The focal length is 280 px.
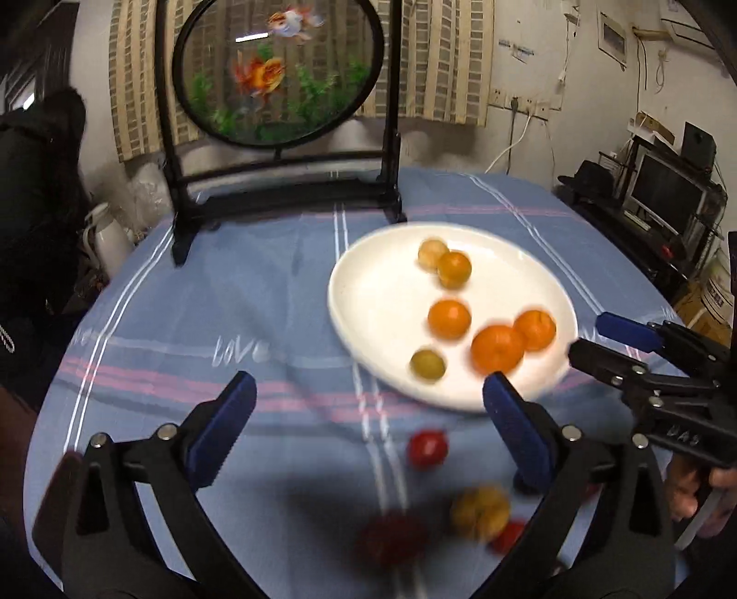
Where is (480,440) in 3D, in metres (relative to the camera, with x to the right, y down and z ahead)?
(0.085, 0.111, 0.181)

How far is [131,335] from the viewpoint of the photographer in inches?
9.13

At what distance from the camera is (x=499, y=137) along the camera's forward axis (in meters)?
0.96

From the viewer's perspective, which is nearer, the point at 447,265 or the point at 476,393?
the point at 476,393

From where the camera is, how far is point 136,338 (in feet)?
0.76

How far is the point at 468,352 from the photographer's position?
23.7 cm

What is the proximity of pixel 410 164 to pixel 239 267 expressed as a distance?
2.978 ft

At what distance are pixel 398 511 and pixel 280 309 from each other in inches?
8.40

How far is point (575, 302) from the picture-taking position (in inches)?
11.20

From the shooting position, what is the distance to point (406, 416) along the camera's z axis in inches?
7.78

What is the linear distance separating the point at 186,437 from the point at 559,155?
4.969 feet

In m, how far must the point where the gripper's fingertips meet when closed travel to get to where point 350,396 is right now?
0.09

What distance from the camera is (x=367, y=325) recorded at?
0.26 metres

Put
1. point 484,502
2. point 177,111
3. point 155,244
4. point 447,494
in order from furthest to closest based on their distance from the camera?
1. point 177,111
2. point 155,244
3. point 447,494
4. point 484,502

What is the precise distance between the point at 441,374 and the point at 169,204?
1.24 meters

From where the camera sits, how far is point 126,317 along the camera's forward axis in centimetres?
24.8

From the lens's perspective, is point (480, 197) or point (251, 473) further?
point (480, 197)

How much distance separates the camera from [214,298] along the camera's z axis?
0.29 m

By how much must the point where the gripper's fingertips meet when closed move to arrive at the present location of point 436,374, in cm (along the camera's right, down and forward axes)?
(5.2, 2.8, 7.4)

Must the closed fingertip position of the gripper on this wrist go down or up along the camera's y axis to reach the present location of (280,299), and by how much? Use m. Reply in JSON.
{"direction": "up", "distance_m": 0.028}

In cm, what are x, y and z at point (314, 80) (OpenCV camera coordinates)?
(-7.3, -28.7, 30.0)

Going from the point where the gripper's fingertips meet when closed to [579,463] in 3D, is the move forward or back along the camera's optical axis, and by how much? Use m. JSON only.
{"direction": "back", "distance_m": 0.082}

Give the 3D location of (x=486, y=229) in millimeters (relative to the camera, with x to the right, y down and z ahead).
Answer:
(182, -98, 403)

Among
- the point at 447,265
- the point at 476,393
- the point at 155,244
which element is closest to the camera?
the point at 476,393

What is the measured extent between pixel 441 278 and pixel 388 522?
23.5cm

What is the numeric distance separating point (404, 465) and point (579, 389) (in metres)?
0.18
